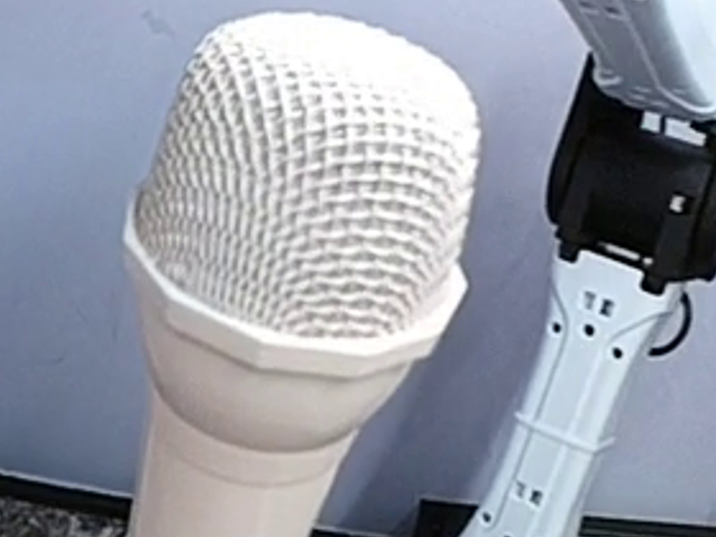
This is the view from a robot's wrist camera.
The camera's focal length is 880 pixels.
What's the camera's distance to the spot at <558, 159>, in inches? 16.9
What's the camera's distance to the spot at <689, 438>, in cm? 69.2
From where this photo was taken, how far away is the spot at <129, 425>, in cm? 74.4
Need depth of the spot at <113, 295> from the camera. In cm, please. 68.6
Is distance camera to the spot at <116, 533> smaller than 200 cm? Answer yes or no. yes
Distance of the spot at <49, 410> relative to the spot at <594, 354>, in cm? 51.7
